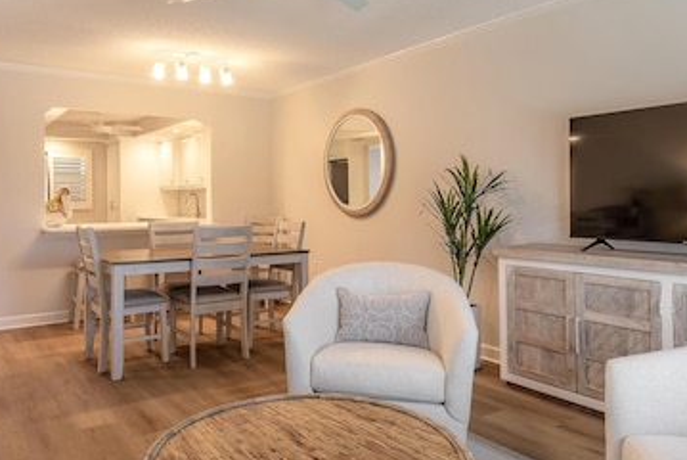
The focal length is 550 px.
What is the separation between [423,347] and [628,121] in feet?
5.69

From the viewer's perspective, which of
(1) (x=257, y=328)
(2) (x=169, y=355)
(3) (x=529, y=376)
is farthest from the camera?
(1) (x=257, y=328)

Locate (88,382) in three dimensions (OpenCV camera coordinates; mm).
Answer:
(-1691, 1000, 3611)

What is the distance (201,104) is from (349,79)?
1.75 m

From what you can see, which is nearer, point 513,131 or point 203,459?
point 203,459

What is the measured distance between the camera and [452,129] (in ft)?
14.4

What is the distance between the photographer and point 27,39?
405 centimetres

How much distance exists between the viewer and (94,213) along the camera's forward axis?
837 cm

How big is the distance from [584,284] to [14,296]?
4.78m

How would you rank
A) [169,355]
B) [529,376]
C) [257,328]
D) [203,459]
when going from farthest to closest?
[257,328] → [169,355] → [529,376] → [203,459]

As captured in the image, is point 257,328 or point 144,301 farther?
point 257,328

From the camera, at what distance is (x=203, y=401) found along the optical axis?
10.9 feet

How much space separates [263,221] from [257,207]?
70cm

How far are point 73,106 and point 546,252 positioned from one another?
14.6 ft

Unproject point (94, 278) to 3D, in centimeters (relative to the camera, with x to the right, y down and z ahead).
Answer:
(-186, 36, 403)

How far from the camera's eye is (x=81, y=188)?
819cm

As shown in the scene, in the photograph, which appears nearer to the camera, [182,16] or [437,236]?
[182,16]

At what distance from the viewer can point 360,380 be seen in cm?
253

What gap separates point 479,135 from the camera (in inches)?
165

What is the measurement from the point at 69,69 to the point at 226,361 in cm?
320

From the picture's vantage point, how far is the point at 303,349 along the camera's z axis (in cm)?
265

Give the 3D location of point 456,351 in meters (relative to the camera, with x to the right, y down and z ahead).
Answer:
(0.48, 0.52, 2.47)

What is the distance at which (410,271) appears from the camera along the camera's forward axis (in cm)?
305
